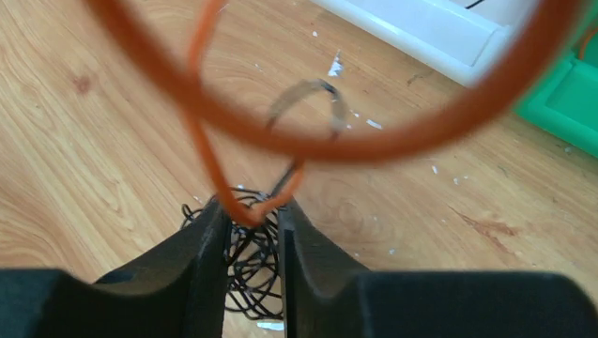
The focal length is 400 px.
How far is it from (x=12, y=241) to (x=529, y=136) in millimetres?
295

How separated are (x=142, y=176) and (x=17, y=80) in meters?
0.14

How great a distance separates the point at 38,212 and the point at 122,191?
0.195 ft

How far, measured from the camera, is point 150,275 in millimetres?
75

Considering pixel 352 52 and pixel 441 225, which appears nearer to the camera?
pixel 441 225

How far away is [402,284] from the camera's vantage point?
0.115 ft

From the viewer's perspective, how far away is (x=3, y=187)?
9.92 inches

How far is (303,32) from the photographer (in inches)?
9.62

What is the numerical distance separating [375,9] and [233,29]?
100 millimetres

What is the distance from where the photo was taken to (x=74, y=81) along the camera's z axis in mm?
269

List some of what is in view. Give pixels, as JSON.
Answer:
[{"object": "orange cable", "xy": [347, 152]}]

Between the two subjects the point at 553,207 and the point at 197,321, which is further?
the point at 553,207

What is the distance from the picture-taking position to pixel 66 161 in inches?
9.79

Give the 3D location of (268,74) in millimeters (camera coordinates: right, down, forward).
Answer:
(-18, -57, 240)

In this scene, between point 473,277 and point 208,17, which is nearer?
point 473,277

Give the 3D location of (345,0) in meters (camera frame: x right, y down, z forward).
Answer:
(0.024, -0.086, 0.204)

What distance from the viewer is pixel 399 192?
20.2 centimetres

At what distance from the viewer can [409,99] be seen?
0.711ft
